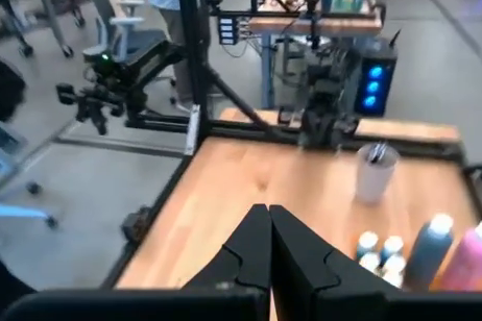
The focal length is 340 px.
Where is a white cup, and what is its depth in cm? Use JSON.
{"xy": [372, 174], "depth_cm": 73.9}
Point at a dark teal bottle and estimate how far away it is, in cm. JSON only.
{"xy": [433, 242], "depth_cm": 54.6}
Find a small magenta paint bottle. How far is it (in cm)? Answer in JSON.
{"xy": [477, 249], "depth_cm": 53.0}
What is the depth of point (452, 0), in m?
5.17
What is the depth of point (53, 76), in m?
3.67
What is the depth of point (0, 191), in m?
2.20
